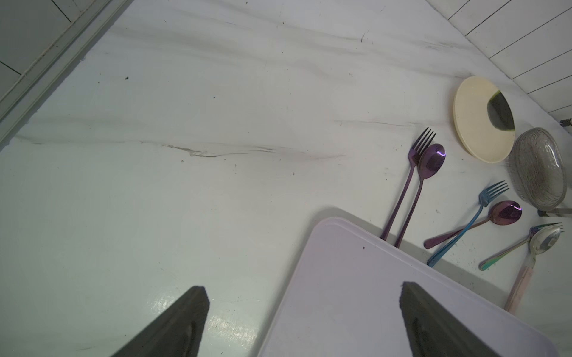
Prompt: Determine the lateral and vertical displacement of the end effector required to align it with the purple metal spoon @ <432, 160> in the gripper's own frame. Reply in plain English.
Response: The in-plane displacement from the gripper axis to the purple metal spoon @ <432, 160> amounts to 22.0 centimetres to the right and 2.9 centimetres down.

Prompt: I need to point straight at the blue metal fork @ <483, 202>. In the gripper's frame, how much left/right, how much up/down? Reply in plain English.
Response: In gripper coordinates, pointing the fingers straight at the blue metal fork @ <483, 202> calls for a shift of 34.4 centimetres to the right and 10.9 centimetres down.

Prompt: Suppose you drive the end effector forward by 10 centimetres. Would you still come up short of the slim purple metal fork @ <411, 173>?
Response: Yep.

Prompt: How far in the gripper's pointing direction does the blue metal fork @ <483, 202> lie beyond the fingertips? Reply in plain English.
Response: 23.5 centimetres from the fingertips.

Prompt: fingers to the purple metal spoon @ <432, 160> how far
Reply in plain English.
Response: It measures 31.6 centimetres.

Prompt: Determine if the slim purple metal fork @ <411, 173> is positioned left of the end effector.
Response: Nope.

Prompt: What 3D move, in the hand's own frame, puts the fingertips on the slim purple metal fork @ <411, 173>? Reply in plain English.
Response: It's 19.0 centimetres to the right, 4.8 centimetres down and 22.0 centimetres forward in the gripper's frame.

